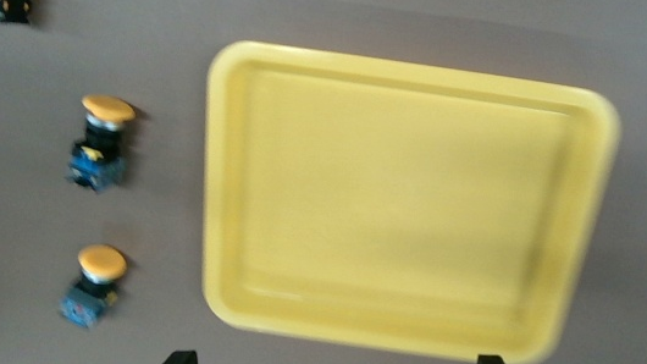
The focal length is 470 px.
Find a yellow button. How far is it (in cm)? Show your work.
Location: (104, 263)
Opposite edges: (78, 255), (125, 267)
Span in the image = sqrt((125 - 78)^2 + (267 - 255)^2) = 49 px
Physical span: about 4.4 cm
Distance = focal length * physical span / span in the image = 470 * 4.4 / 49 = 42.2 cm
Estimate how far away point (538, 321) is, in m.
0.453
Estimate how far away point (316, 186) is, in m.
0.440
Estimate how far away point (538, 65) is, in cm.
39.7
